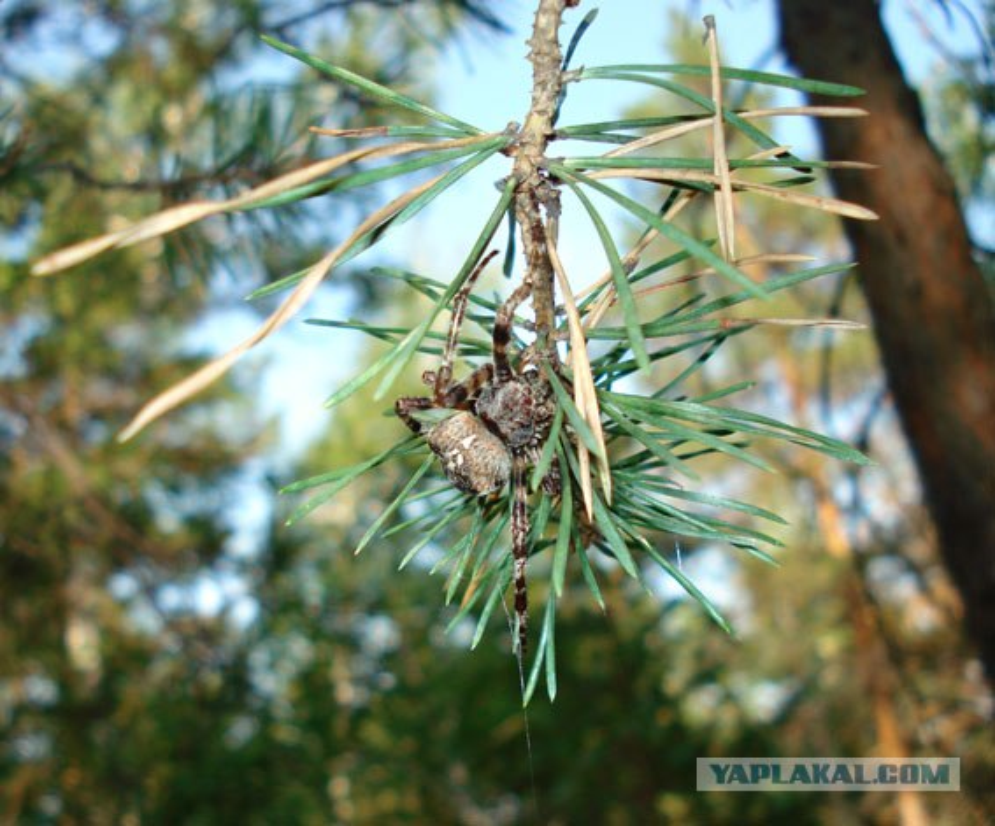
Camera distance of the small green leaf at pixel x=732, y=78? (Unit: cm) ~21.4 centimetres
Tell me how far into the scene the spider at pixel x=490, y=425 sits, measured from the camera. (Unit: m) ~0.228 metres
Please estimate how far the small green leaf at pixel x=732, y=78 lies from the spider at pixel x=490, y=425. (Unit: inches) ~2.6 inches
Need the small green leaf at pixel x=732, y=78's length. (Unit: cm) ~4.1 centimetres
